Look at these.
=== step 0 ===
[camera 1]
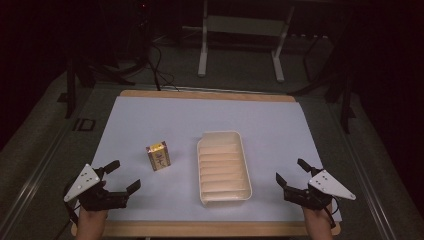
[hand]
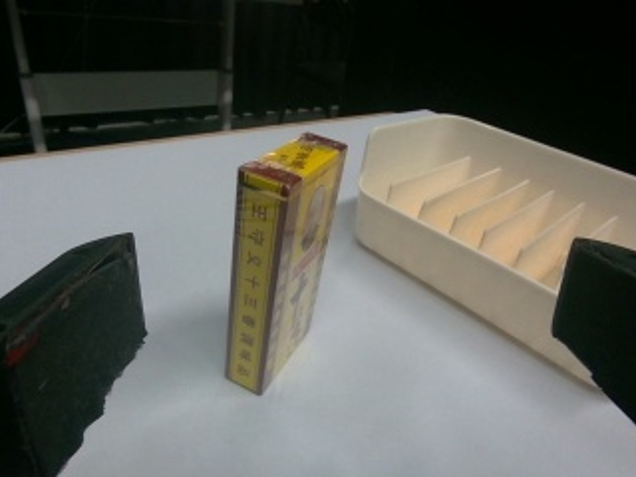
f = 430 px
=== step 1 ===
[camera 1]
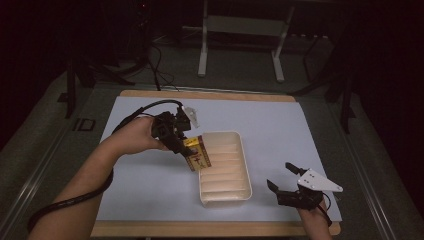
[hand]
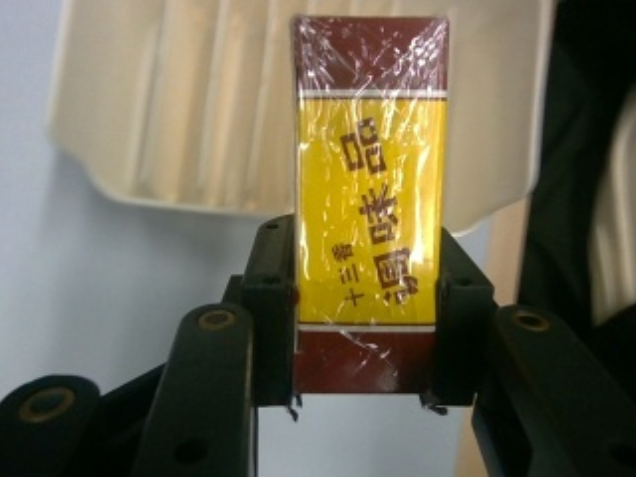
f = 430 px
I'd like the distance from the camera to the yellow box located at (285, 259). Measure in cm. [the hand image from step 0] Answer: 18.3 centimeters
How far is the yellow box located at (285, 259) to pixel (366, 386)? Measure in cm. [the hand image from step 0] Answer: 9.9 centimeters
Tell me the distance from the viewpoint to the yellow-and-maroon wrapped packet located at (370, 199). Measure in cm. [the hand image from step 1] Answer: 7.8 centimeters
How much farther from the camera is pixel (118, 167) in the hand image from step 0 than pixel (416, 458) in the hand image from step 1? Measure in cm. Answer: 12.7 centimeters
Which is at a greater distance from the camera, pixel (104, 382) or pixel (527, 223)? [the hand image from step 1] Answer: pixel (527, 223)
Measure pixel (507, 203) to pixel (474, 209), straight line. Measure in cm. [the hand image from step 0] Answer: 5.8 centimeters
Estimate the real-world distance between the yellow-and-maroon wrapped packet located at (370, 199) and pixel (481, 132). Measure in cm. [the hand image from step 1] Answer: 21.3 centimeters
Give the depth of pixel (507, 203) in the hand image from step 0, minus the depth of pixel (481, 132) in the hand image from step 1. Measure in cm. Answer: 8.6 centimeters
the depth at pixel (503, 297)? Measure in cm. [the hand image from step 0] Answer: 27.1 centimeters
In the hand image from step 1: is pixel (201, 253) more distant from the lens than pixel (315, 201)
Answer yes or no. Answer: yes
